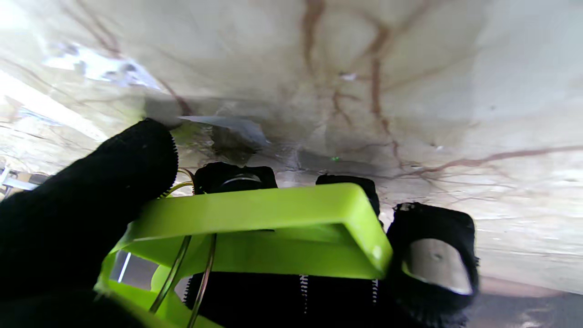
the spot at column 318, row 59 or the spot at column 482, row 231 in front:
The spot at column 318, row 59.
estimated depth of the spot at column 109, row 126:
10 centimetres.
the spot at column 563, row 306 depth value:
34 centimetres.
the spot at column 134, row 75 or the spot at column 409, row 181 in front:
The spot at column 134, row 75.
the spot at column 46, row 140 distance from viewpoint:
15 centimetres.
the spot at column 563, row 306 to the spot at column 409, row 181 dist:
48 centimetres.
